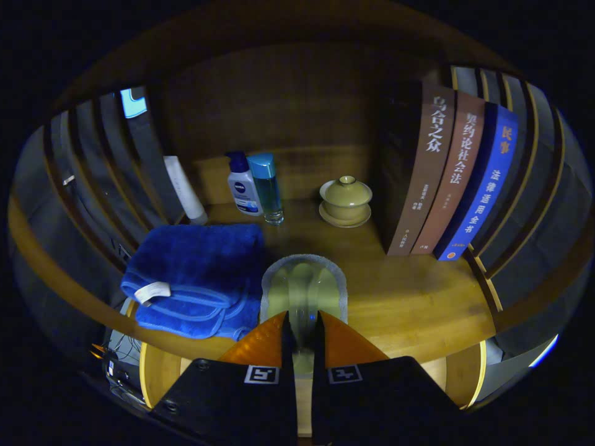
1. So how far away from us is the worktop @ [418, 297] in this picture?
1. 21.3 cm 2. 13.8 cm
1
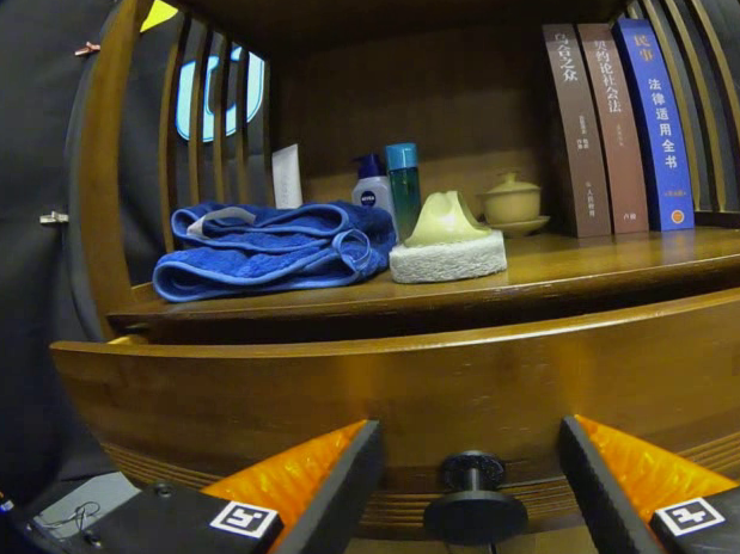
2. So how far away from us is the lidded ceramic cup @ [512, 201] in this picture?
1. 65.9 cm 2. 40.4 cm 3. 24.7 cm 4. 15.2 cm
2
